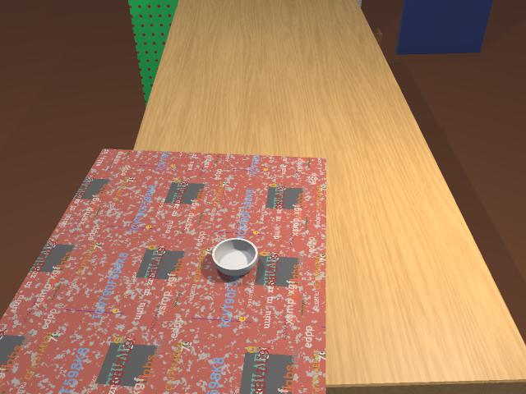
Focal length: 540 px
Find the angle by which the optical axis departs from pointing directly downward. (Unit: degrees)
about 52°
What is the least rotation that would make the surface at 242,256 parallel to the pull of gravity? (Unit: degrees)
about 90°
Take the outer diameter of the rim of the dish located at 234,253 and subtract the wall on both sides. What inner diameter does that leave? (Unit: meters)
about 0.053 metres
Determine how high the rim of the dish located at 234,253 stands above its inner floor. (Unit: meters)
about 0.015 metres
